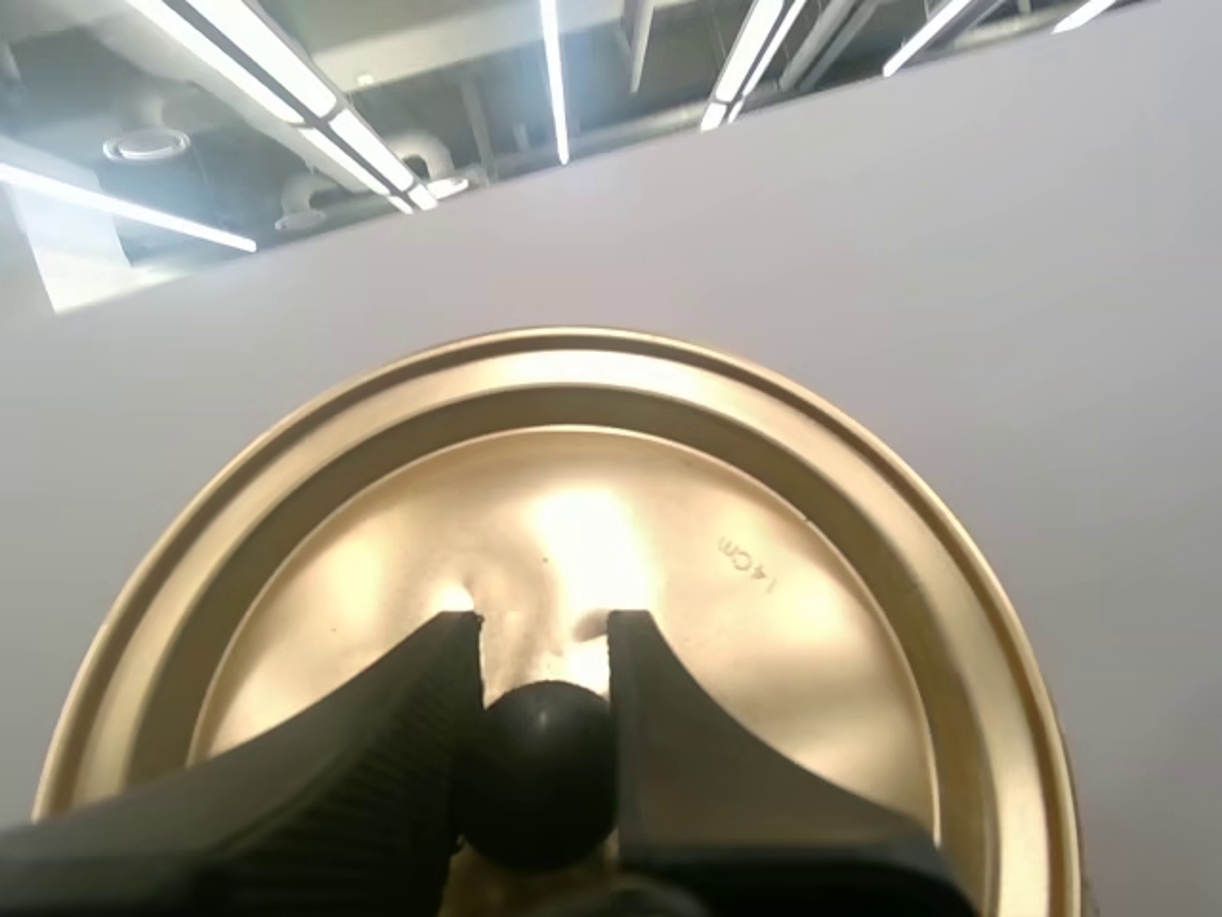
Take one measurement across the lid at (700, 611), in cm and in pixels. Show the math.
Real size ≈ 15.5 cm
Edges: (152, 553), (1027, 647)
Apparent size = √((1027 − 152)² + (647 − 553)²) = 880 px
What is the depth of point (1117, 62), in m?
0.430
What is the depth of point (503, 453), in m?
0.152
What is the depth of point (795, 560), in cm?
14.3
